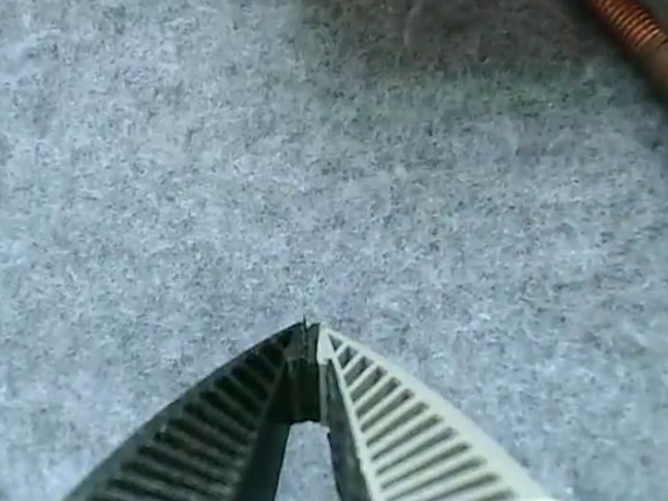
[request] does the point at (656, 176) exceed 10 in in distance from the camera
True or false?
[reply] False
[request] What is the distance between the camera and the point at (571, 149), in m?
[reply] 0.135 m
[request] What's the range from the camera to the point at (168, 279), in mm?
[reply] 142 mm
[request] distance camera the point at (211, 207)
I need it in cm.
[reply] 14.3 cm
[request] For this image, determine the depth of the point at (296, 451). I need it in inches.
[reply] 5.3 in
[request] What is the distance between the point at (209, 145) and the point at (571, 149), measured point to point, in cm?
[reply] 8.0 cm
